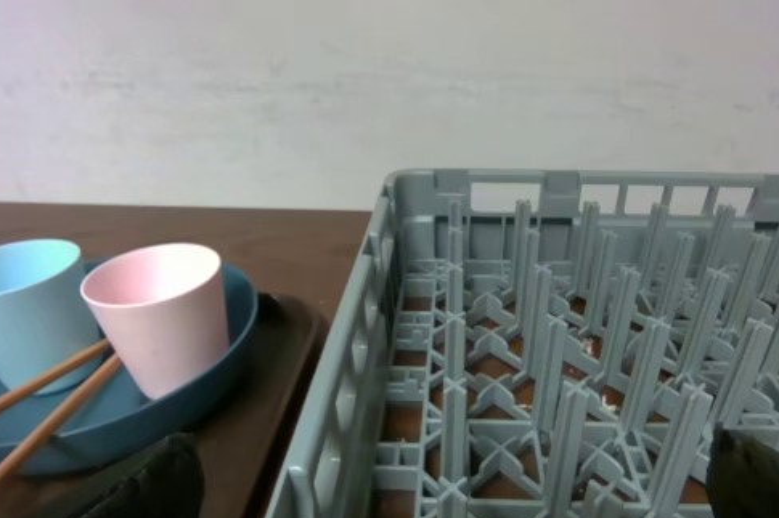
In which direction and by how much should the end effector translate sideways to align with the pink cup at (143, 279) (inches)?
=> 7.5 inches to the left.
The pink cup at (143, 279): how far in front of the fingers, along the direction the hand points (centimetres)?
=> About 22.8 centimetres.
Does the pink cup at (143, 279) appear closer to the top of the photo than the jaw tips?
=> Yes.
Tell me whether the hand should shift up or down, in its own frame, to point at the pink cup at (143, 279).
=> Down.
